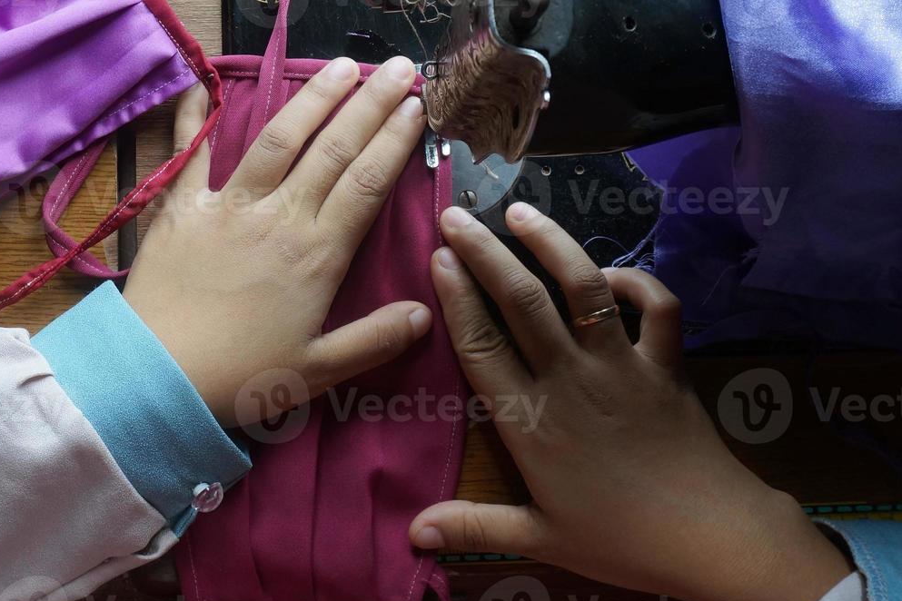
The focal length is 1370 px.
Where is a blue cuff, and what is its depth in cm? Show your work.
Location: (141, 406)
Edge pixels: (71, 309), (203, 486)
Span in pixels = sqrt((203 - 71)**2 + (486 - 309)**2) = 221 px
True span ~ 9.3 cm
Depth = focal length * true span / span in pixels = 1370 * 9.3 / 221 = 57.7 cm
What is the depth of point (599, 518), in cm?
58.7
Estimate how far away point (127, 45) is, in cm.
61.6
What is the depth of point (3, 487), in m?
0.559
